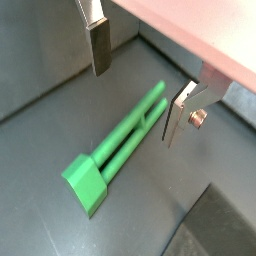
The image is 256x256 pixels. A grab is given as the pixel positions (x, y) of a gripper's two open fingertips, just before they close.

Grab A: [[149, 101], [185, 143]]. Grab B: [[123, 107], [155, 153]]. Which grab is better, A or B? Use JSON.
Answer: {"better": "B", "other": "off_balance"}

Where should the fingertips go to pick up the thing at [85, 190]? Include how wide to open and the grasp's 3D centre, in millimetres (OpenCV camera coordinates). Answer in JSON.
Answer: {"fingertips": [[100, 129], [139, 180]], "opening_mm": 67, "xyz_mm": [-7, 22, 182]}

